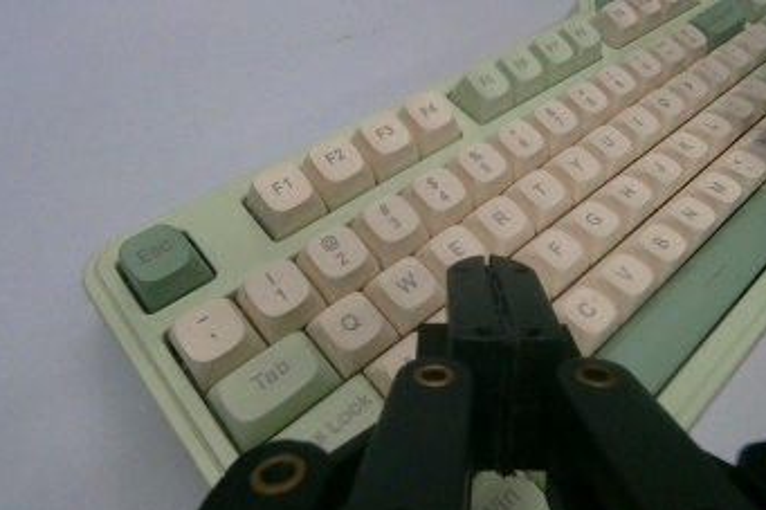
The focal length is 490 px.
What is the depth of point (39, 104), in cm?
21.0
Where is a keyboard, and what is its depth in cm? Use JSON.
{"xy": [585, 160], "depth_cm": 16.9}
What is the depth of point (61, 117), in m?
0.21
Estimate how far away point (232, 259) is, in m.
0.14
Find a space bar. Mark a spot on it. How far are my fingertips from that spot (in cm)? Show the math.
Where the fingertips would meet: pixel (477, 302), depth: about 11.4 cm
Space bar: pixel (652, 344), depth: about 13.4 cm
Ahead = object depth - fingertip depth = 13.4 - 11.4 = 2.0 cm
Right of the fingertips: about 5.0 cm
Down from the fingertips: about 1.3 cm
Distance = sqrt(ahead^2 + right^2 + down^2) = sqrt(2.0^2 + 5.0^2 + 1.3^2) = 5.5 cm
